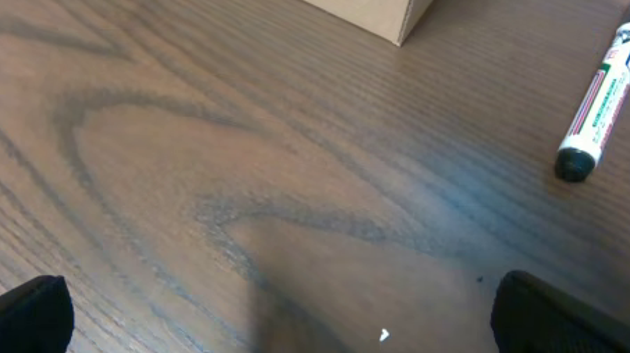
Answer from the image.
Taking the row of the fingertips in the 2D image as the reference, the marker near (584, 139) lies above it.
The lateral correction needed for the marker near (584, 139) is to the right.
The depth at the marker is 19.3 centimeters.
